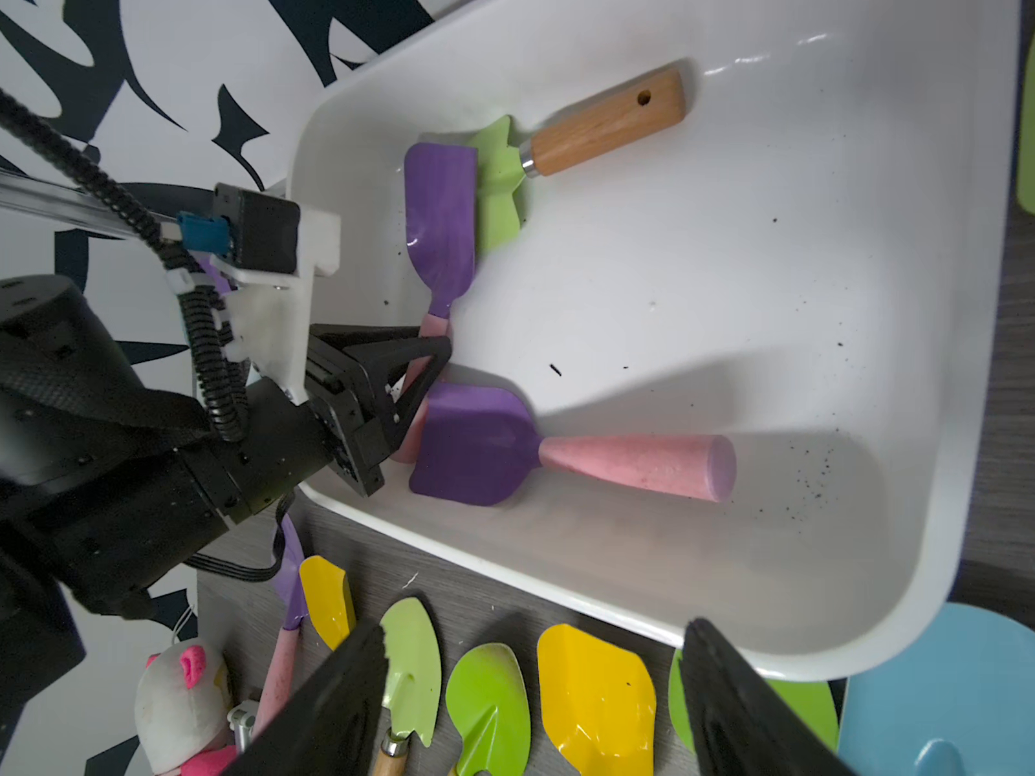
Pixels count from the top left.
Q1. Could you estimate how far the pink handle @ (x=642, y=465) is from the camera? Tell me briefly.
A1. Looks like 209 mm.

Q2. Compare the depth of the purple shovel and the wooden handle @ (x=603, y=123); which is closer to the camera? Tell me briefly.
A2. Should be the wooden handle.

